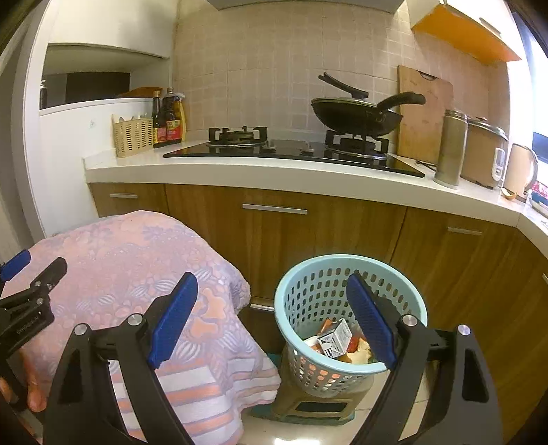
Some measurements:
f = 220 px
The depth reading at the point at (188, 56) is 31.5 inches.
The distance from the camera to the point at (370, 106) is 18.1 inches.
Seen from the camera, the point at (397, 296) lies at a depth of 14.2 inches.
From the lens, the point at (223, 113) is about 36.4 inches away.
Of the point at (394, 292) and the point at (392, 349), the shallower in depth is the point at (392, 349).
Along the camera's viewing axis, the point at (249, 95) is 34.1 inches out.
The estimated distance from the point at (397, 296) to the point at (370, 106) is 18.2 inches.
